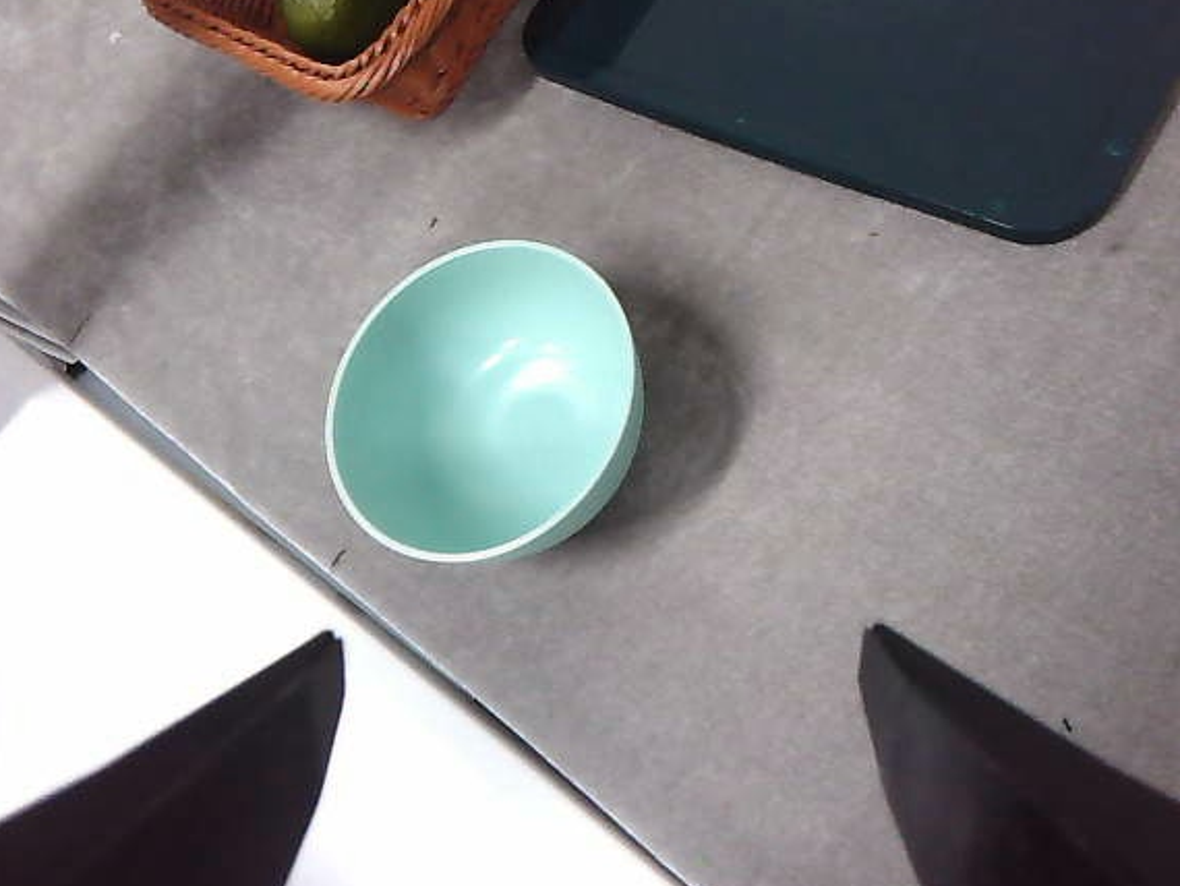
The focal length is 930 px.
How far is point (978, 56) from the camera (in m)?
0.353
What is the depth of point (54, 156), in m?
0.556
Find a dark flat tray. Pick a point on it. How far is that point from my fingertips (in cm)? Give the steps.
Where the fingertips would meet: pixel (609, 658), depth: about 12.3 cm
Dark flat tray: pixel (897, 46), depth: about 36.7 cm
Forward = object depth - fingertip depth = 36.7 - 12.3 = 24.4 cm
Right of the fingertips: about 11.5 cm
Down from the fingertips: about -18.2 cm
Total distance = sqrt(forward^2 + right^2 + down^2) = sqrt(24.4^2 + 11.5^2 + (-18.2)^2) = 32.5 cm
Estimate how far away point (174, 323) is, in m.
0.472
